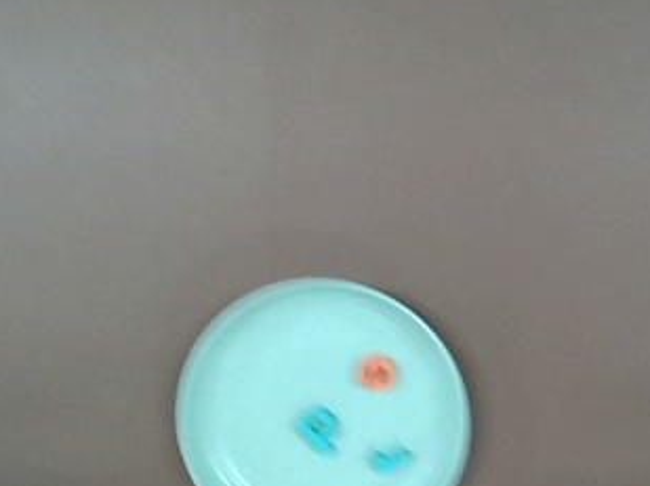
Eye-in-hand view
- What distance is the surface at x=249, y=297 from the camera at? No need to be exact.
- about 22 in
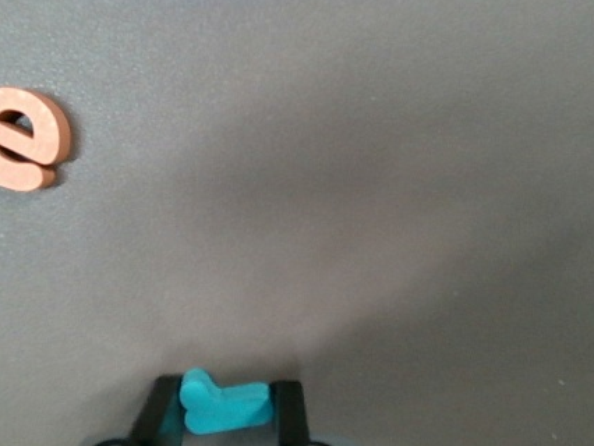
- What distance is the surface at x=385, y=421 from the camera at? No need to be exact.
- about 6 in
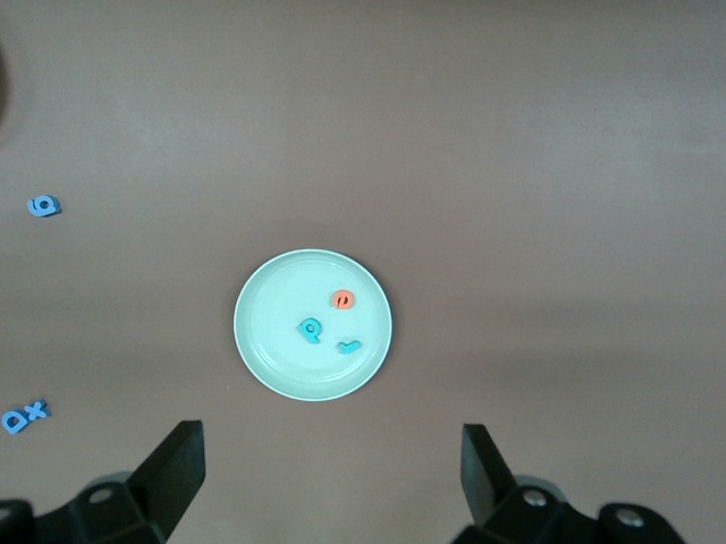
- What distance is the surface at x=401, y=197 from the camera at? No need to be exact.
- about 22 in
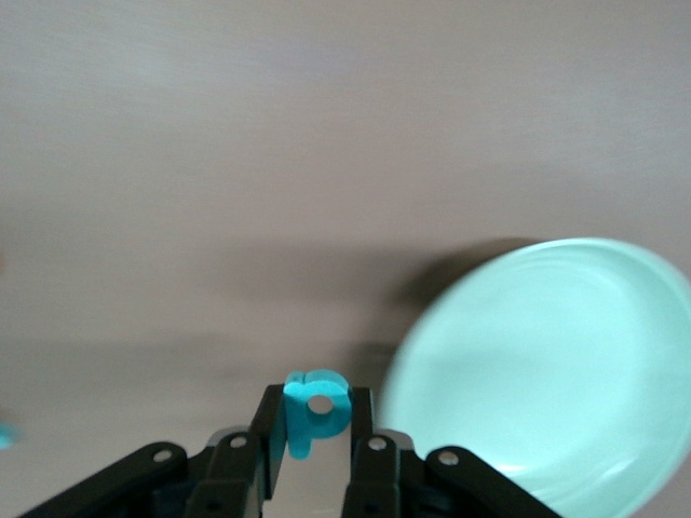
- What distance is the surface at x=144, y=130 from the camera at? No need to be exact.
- about 8 in
